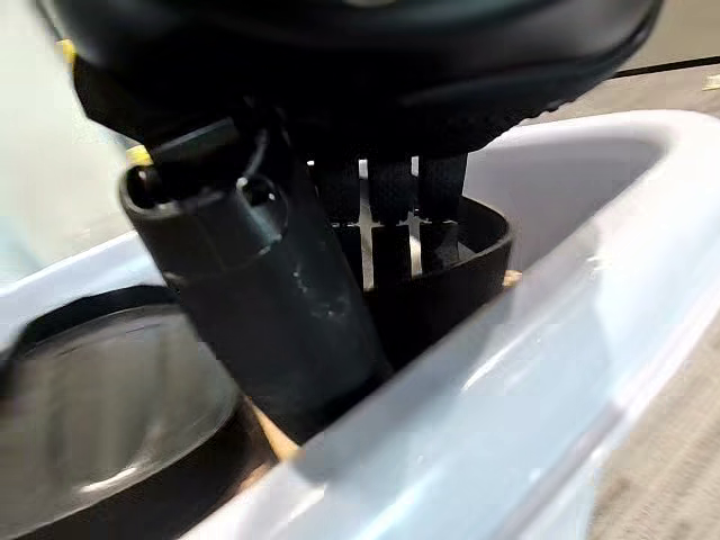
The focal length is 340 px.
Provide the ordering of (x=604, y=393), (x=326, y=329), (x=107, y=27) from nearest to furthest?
(x=107, y=27)
(x=326, y=329)
(x=604, y=393)

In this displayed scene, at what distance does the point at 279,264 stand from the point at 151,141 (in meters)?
0.03

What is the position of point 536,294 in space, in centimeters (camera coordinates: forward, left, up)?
(9.6, -5.0, -0.4)

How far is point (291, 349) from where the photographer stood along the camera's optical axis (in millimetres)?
65

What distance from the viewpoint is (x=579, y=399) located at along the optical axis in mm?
85

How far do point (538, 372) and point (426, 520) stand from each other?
43mm

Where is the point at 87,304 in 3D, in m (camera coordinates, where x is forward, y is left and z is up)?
(0.316, 0.252, -0.023)

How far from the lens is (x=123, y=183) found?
62 mm

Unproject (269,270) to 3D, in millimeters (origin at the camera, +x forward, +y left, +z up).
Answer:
(60, 16, 2)

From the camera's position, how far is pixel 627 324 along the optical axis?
9.8 cm

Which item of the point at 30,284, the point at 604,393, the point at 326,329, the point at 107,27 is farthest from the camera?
the point at 30,284

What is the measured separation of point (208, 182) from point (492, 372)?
74 mm

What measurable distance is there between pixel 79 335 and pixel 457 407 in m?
0.35

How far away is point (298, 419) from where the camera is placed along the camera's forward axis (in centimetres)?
7.5

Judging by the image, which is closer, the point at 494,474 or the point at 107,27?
the point at 107,27

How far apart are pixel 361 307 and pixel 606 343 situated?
71 millimetres

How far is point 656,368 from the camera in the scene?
0.10 metres

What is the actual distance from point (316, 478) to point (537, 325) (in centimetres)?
6.6

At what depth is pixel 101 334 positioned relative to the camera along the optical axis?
303mm

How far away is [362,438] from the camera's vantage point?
2.90 inches

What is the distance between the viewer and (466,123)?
64 millimetres

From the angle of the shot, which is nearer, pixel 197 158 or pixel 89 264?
pixel 197 158
